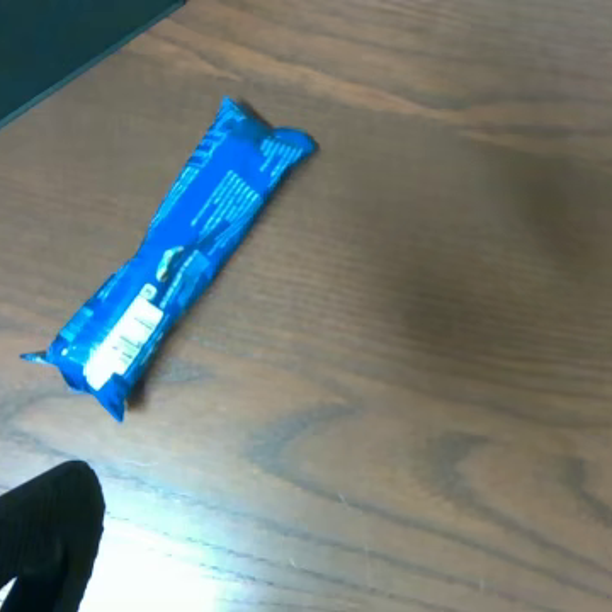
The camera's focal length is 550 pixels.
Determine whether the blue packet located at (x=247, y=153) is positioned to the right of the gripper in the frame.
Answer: no
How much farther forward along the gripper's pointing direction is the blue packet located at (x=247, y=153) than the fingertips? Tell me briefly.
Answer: 0.220 m along the approach axis.
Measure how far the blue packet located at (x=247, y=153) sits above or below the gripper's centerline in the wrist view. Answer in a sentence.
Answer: Offset is 0.023 m up.
